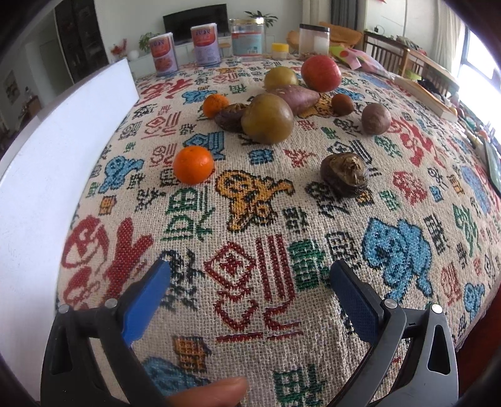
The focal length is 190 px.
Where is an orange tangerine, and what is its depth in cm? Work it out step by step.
Pixel: (193, 164)
Edges: (172, 165), (214, 165)
Size in the image = 214 - 172 = 42 px
Real size ≈ 3.4 cm
Depth = focal length × real size / size in the image = 190 × 3.4 / 42 = 15.4 cm
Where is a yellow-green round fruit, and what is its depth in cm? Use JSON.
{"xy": [268, 118], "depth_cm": 15.0}
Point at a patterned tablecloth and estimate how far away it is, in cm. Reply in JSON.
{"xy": [250, 282], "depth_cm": 11.0}
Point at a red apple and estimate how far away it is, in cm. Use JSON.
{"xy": [321, 74], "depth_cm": 22.2}
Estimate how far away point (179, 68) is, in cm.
41.5
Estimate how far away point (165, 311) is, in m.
0.10
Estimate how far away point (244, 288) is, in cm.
10.8
